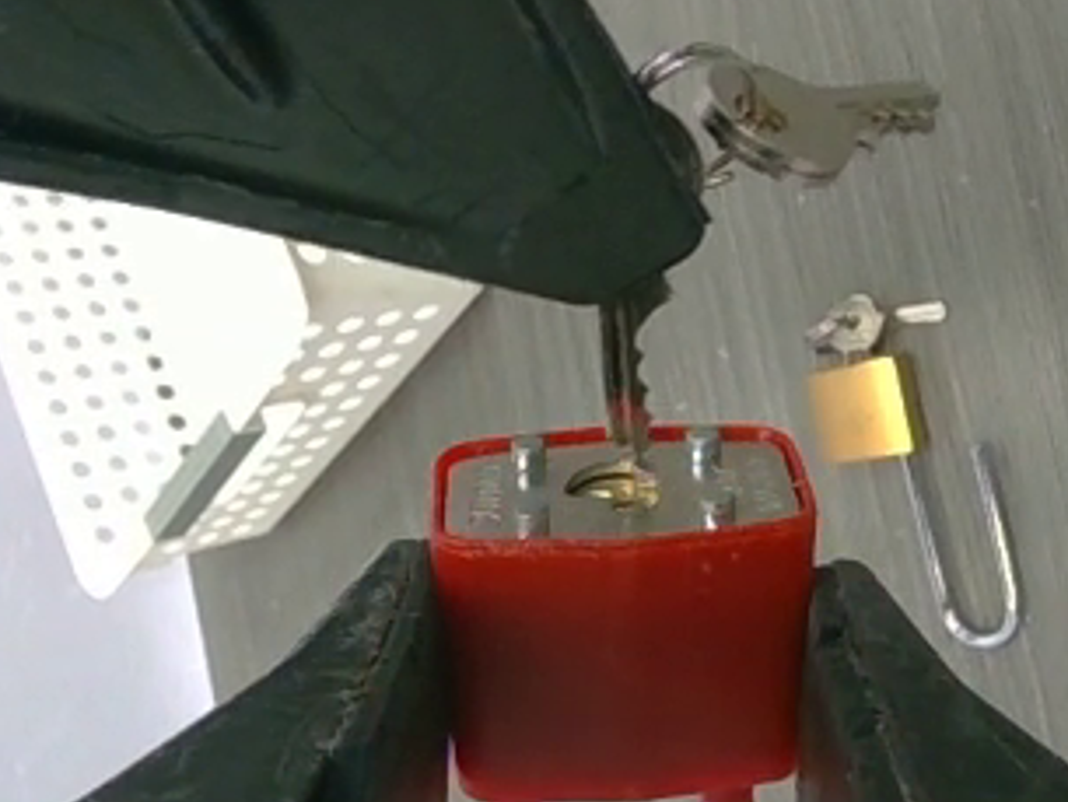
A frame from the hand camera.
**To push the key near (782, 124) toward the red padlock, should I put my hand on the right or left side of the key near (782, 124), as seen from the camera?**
right

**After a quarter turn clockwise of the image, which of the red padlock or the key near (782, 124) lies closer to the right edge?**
the key

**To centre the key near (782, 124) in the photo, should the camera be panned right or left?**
right

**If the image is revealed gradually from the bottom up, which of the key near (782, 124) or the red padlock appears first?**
the red padlock

